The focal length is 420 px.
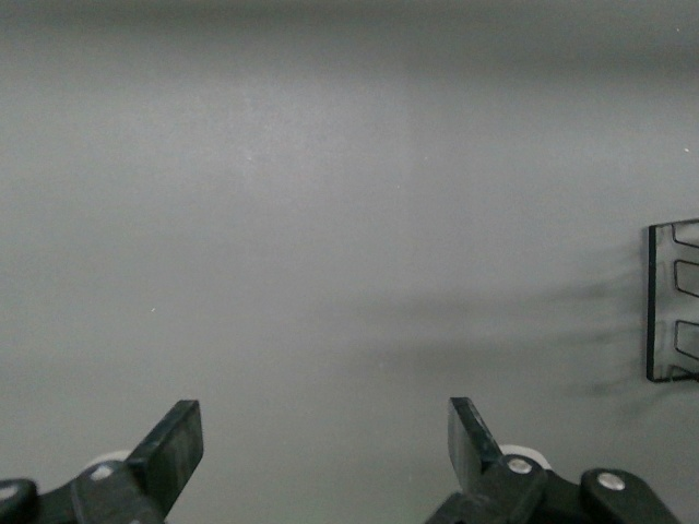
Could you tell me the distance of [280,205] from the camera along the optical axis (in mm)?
564

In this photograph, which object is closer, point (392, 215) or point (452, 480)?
point (392, 215)

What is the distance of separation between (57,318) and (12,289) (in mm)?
70

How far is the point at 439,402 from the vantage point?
0.602 m

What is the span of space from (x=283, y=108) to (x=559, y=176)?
14.74 inches

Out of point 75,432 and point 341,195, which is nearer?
point 341,195

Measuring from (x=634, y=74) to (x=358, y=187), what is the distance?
38.3cm

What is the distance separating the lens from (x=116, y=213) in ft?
1.853

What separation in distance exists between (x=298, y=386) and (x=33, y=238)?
0.414 metres

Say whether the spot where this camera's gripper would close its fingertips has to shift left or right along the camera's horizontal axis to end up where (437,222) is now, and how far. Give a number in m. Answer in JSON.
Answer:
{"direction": "right", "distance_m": 0.123}

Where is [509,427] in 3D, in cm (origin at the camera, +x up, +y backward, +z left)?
(-23.2, -60.7, -22.6)

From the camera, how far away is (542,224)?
1.862 ft

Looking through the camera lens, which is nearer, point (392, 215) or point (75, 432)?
point (392, 215)

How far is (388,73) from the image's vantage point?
54.1 cm

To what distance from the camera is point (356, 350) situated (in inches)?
23.29

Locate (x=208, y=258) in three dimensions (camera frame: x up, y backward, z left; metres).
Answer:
(0.012, -0.574, 0.196)

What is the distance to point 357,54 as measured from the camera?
53.7 cm

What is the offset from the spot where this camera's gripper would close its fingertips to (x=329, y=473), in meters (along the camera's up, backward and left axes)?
(-0.240, -0.453, 0.024)

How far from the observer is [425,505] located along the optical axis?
0.624 m

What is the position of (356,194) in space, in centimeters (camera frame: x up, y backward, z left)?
(9.5, -56.2, -0.5)

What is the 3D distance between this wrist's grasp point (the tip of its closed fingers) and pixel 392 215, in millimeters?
427

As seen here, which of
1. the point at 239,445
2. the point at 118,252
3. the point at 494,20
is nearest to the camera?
the point at 494,20

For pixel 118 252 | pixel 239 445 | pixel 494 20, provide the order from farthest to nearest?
pixel 239 445, pixel 118 252, pixel 494 20

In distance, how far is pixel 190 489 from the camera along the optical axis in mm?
621

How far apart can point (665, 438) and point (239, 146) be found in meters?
0.729

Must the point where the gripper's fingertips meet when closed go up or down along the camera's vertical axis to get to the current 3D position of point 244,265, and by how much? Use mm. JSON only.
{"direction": "up", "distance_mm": 63}

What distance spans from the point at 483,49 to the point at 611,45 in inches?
6.43
